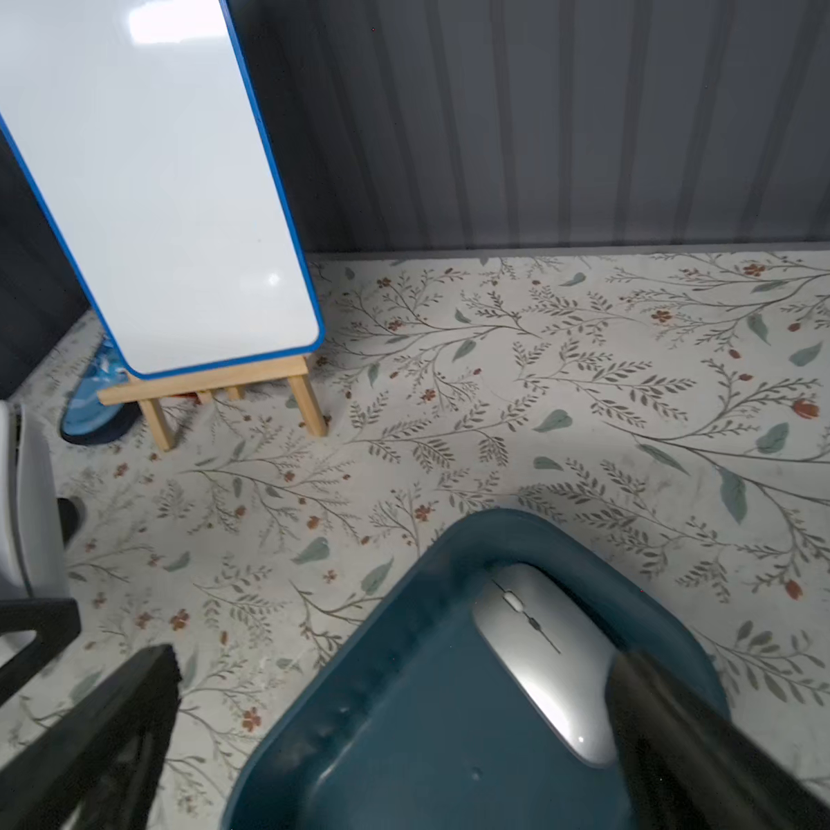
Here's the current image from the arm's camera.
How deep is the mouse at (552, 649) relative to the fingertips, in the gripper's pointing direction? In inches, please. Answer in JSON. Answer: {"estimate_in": 4.9}
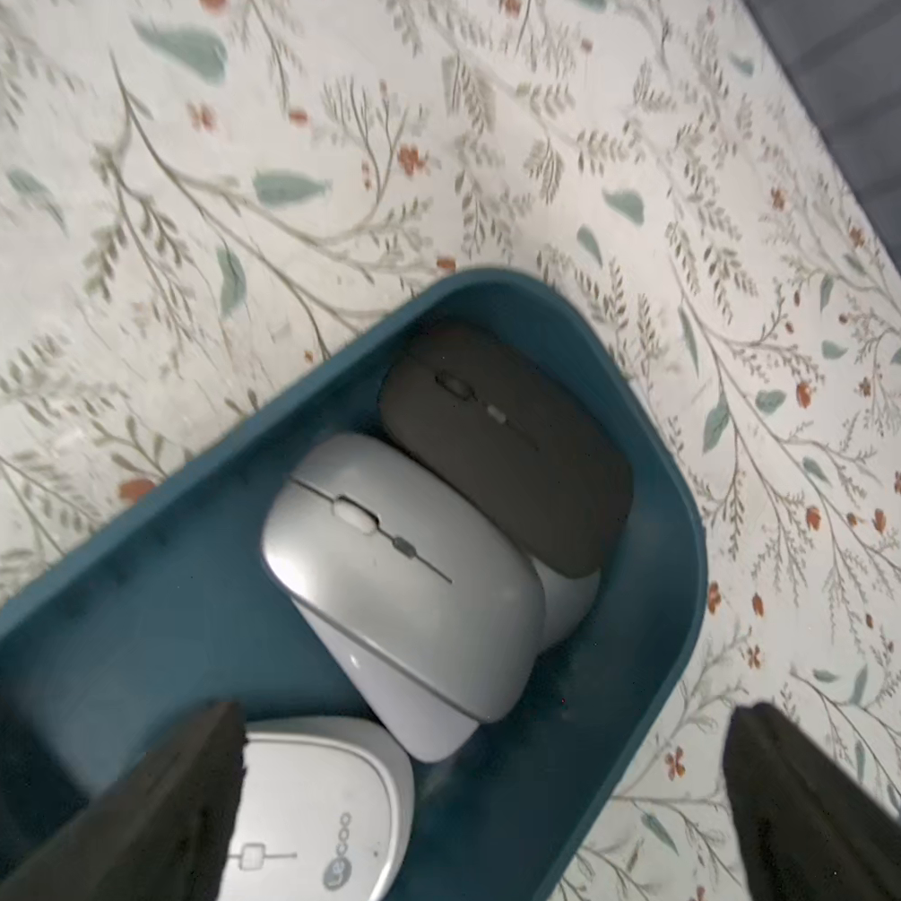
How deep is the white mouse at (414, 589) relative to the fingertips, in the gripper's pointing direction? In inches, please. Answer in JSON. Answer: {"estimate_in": 3.3}
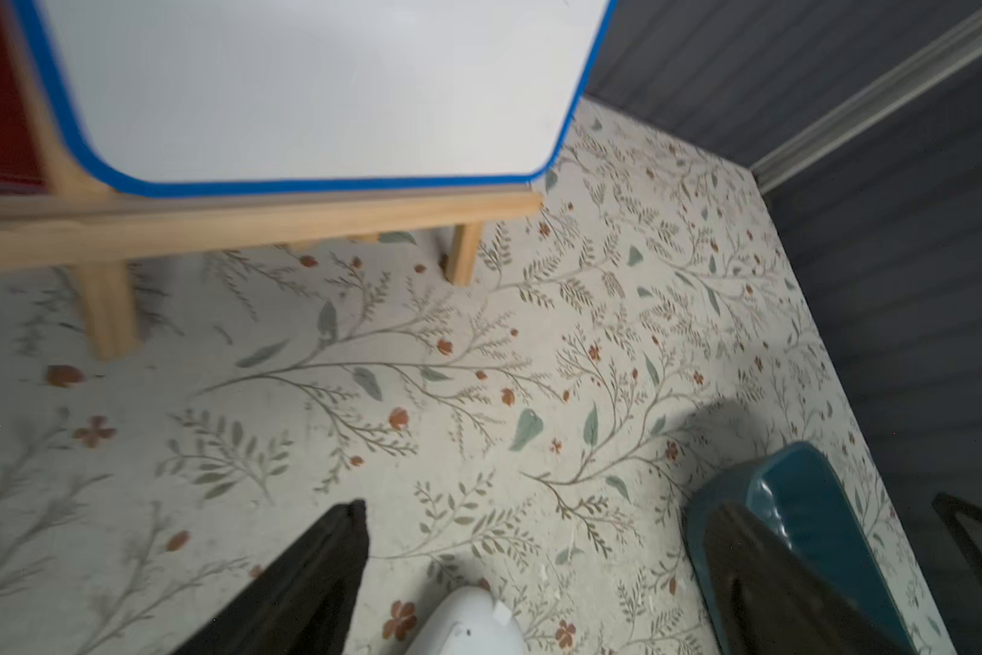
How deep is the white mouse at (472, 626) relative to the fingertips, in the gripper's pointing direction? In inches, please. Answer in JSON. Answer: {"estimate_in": 1.9}
